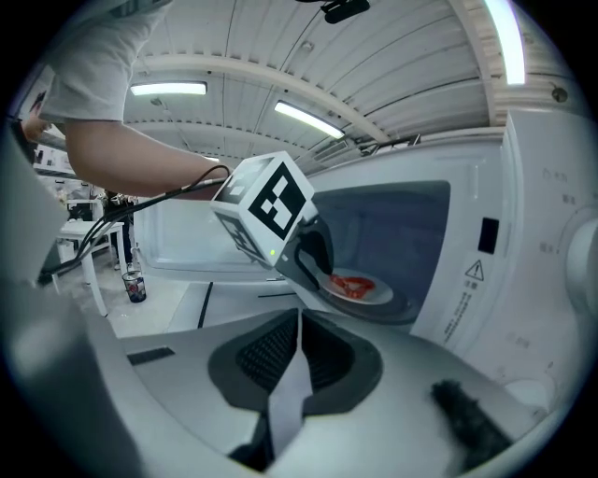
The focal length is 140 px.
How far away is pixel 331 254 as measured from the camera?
0.21 metres

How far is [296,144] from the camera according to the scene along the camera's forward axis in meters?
3.02

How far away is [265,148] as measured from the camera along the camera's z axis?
3333mm

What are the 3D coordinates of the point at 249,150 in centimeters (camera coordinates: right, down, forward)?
(-143.6, -253.0, 348.7)

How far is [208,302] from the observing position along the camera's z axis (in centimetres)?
22.4

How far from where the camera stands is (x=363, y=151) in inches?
90.87

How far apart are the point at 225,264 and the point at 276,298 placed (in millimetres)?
134

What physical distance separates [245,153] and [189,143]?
1.67 m

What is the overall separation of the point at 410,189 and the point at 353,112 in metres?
2.46

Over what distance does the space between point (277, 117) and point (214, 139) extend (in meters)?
1.97

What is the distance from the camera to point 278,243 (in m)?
0.14

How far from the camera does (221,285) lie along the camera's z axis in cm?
28.6

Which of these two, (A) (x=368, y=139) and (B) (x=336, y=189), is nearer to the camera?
(B) (x=336, y=189)

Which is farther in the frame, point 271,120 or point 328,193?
point 271,120

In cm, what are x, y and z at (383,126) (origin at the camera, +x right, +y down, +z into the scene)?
(138.9, -190.4, 178.2)

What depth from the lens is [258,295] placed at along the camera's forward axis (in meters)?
0.28

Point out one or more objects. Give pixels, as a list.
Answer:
- plate (380,293)

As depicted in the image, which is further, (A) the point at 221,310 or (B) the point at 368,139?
(B) the point at 368,139
